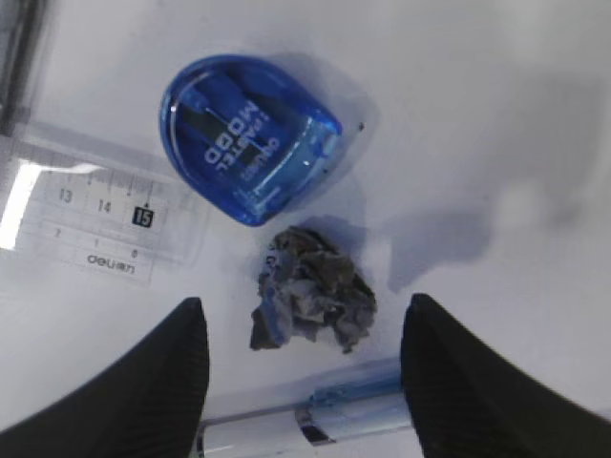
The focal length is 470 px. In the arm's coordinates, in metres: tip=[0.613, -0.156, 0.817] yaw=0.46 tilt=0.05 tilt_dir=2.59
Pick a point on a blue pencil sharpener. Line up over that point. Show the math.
Blue pencil sharpener: at (249, 138)
Where the gripper would land: (302, 309)
Gap right in the picture ≈ -0.012 m
Gap up in the picture ≈ 0.044 m
Picture right, in the arm's axes = (cos(yaw), sin(yaw)) = (cos(0.46), sin(0.46)) = (0.896, 0.444)
Picture up, in the arm's axes = (-sin(yaw), cos(yaw)) = (-0.444, 0.896)
Move = gap right * picture right + gap up * picture up = -0.012 * (0.896, 0.444) + 0.044 * (-0.444, 0.896) = (-0.030, 0.034) m
Target = tip + move = (0.613, -0.156) + (-0.030, 0.034) = (0.583, -0.122) m
Distance to move = sqrt((-0.030)^2 + 0.034^2) = 0.045 m
Lined up before moving (within 0.02 m)? 0.045 >= 0.02, so no
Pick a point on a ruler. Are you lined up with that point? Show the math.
Ruler: at (87, 224)
Where the gripper would land: (302, 309)
Gap right in the picture ≈ -0.058 m
Gap up in the picture ≈ 0.019 m
Picture right, in the arm's axes = (cos(yaw), sin(yaw)) = (cos(0.46), sin(0.46)) = (0.896, 0.444)
Picture up, in the arm's axes = (-sin(yaw), cos(yaw)) = (-0.444, 0.896)
Move = gap right * picture right + gap up * picture up = -0.058 * (0.896, 0.444) + 0.019 * (-0.444, 0.896) = (-0.060, -0.009) m
Target = tip + move = (0.613, -0.156) + (-0.060, -0.009) = (0.553, -0.165) m
Distance to move = sqrt((-0.060)^2 + (-0.009)^2) = 0.061 m
Lined up (within 0.02 m)? 0.061 >= 0.02, so no
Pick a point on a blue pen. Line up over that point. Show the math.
Blue pen: at (315, 424)
Where the gripper would land: (302, 309)
Gap right in the picture ≈ 0.005 m
Gap up in the picture ≈ -0.045 m
Picture right, in the arm's axes = (cos(yaw), sin(yaw)) = (cos(0.46), sin(0.46)) = (0.896, 0.444)
Picture up, in the arm's axes = (-sin(yaw), cos(yaw)) = (-0.444, 0.896)
Move = gap right * picture right + gap up * picture up = 0.005 * (0.896, 0.444) + (-0.045) * (-0.444, 0.896) = (0.024, -0.038) m
Target = tip + move = (0.613, -0.156) + (0.024, -0.038) = (0.637, -0.194) m
Distance to move = sqrt(0.024^2 + (-0.038)^2) = 0.045 m
Lined up before moving (within 0.02 m)? 0.045 >= 0.02, so no
